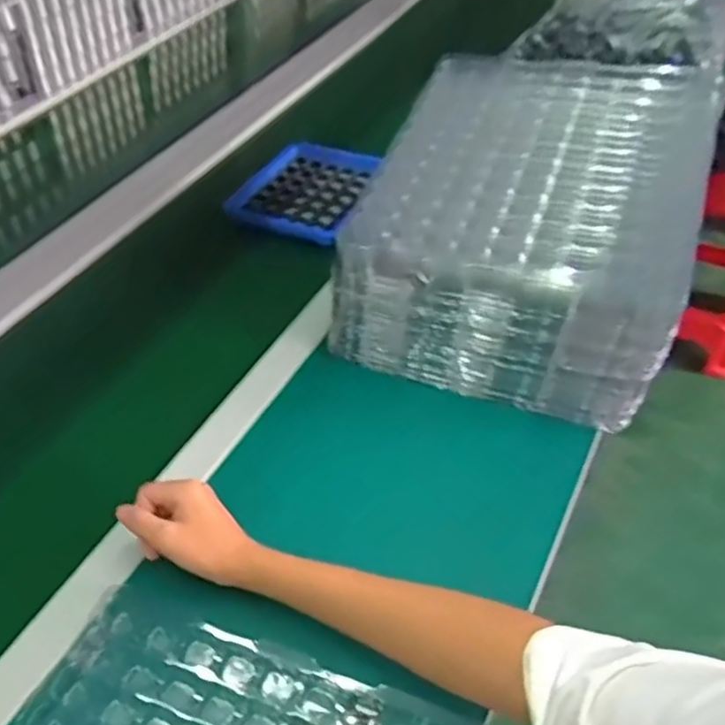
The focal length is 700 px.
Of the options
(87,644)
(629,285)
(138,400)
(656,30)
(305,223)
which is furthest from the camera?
(656,30)

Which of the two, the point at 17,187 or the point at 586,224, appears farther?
the point at 17,187

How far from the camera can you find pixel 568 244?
675 millimetres

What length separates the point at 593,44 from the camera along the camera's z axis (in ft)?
4.021

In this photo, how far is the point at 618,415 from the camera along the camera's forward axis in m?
0.700

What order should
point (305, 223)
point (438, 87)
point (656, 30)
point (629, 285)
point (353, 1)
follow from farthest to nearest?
point (353, 1) → point (656, 30) → point (305, 223) → point (438, 87) → point (629, 285)

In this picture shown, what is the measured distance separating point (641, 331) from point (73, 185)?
110.9 centimetres

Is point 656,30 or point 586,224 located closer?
point 586,224

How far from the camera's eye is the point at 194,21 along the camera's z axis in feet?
5.256

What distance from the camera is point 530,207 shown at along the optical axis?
0.717 meters

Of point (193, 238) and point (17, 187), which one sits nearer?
point (193, 238)

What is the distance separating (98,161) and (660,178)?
1.080 metres

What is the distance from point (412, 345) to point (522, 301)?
0.372 ft

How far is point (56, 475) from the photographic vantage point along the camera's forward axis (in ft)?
2.350

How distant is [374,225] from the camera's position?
2.276 ft

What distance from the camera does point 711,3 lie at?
1.178 m

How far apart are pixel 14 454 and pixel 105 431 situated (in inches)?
3.90

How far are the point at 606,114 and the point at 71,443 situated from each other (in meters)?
0.654

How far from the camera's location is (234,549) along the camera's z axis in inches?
19.41

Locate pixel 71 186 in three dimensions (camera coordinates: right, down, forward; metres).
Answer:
(-0.561, -0.328, 1.349)

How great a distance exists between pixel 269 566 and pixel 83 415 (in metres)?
0.348

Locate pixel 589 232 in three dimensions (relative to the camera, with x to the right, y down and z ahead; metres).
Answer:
(0.196, -0.107, 0.685)

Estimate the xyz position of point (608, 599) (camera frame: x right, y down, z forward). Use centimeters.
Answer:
(56.3, 55.6, 163.0)
